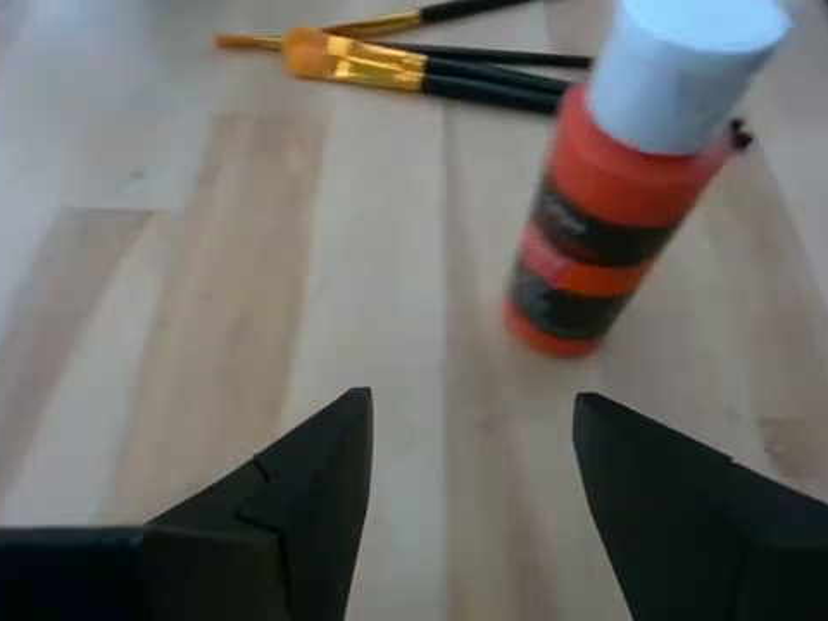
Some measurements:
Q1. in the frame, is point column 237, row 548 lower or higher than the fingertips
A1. Lower.

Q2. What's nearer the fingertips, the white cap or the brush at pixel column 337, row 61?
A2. The white cap.

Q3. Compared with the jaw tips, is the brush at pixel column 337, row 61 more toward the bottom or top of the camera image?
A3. Top.

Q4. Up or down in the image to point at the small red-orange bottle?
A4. Up.

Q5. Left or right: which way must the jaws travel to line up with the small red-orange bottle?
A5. Right.

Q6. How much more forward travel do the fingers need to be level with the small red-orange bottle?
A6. About 13 millimetres.

